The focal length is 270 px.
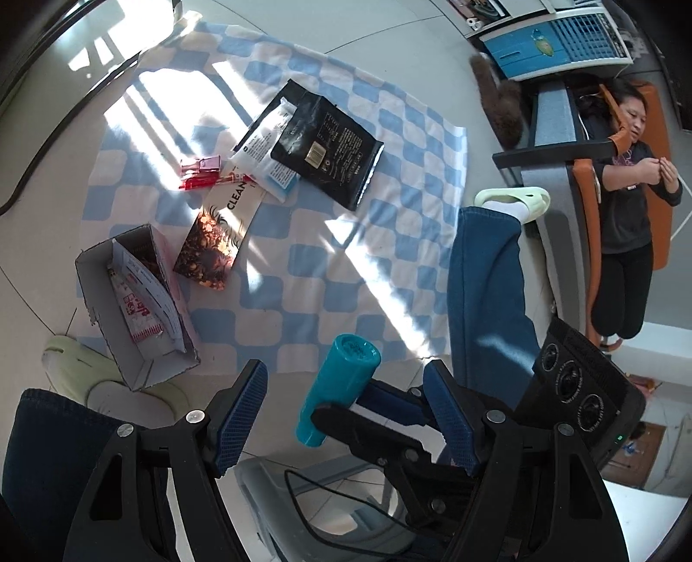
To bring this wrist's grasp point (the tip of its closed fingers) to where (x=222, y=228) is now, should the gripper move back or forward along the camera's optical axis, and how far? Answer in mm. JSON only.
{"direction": "forward", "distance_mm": 185}

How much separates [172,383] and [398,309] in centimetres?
39.3

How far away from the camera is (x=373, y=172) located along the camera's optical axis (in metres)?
0.413

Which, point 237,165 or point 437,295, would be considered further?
point 437,295

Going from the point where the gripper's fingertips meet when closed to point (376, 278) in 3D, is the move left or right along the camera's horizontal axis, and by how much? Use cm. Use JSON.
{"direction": "right", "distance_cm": 5.5}

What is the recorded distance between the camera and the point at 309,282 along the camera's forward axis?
393mm

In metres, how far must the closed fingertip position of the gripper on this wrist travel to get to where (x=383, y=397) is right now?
0.039

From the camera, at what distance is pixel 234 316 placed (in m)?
0.341

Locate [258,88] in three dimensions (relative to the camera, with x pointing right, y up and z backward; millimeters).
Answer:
(-126, 302, -304)

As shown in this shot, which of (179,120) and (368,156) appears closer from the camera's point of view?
(179,120)

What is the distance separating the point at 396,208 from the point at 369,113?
184 mm

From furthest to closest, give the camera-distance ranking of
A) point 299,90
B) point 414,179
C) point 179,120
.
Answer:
point 414,179, point 299,90, point 179,120

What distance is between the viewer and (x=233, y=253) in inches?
12.93

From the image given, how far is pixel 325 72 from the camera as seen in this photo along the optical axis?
34.8 cm

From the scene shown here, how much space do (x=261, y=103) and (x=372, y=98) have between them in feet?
0.697

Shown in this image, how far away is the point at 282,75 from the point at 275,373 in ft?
1.530

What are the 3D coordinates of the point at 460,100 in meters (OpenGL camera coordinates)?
(0.312, 0.511, -0.535)

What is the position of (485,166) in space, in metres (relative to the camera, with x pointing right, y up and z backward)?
(0.384, 0.340, -0.602)

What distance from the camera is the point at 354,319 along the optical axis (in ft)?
1.436

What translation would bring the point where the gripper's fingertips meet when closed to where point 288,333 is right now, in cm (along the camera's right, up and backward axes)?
(-8.0, -2.6, -25.5)

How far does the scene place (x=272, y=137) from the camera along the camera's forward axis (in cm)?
32.7

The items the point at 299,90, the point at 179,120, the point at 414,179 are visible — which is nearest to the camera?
the point at 179,120

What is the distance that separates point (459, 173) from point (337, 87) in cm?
33.6

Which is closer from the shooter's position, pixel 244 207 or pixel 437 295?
pixel 244 207

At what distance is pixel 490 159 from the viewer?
614 mm

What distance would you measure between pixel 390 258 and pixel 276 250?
0.665 feet

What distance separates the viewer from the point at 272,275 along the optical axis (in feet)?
1.190
